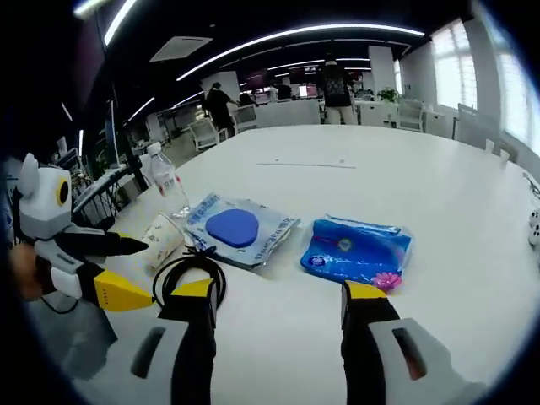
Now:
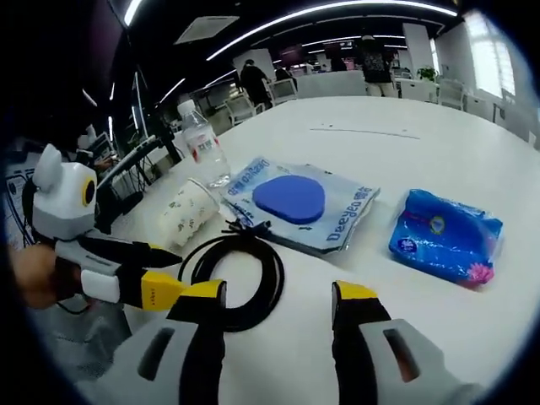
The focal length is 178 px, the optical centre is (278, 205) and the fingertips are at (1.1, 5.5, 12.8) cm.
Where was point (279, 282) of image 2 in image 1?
[222, 288]
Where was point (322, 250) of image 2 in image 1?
[251, 265]
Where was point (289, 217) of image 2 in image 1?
[231, 242]
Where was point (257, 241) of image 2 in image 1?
[207, 260]
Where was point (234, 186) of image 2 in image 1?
[192, 217]
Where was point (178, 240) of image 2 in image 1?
[154, 264]
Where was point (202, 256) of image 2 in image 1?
[168, 272]
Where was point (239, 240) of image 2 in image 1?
[195, 259]
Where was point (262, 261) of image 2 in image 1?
[211, 275]
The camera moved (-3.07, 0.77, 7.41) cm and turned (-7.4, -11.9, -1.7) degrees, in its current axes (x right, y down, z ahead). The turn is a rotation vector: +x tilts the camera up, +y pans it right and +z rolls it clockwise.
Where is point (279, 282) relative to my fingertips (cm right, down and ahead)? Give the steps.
Same point in image 1: (222, 288)
Lens distortion: too large to triangulate
Depth by eye ≈ 15.0 cm
Right of the camera ≈ 0.1 cm
Down from the camera ≈ 7.0 cm
Offset = (right, down, depth) - fingertips = (0.1, 7.0, 15.0) - (1.1, 5.5, 12.8) = (-1.0, 1.5, 2.2) cm
Would the fingertips close on that exact spot? no
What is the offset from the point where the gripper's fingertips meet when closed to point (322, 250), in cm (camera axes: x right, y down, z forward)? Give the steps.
Same point in image 1: (251, 265)
Lens distortion: too large to triangulate
Depth by eye ≈ 15.5 cm
Right of the camera ≈ 4.0 cm
Down from the camera ≈ 4.1 cm
Offset = (right, down, depth) - fingertips = (4.0, 4.1, 15.5) - (1.1, 5.5, 12.8) = (2.9, -1.4, 2.7) cm
Would the fingertips close on that exact spot? no
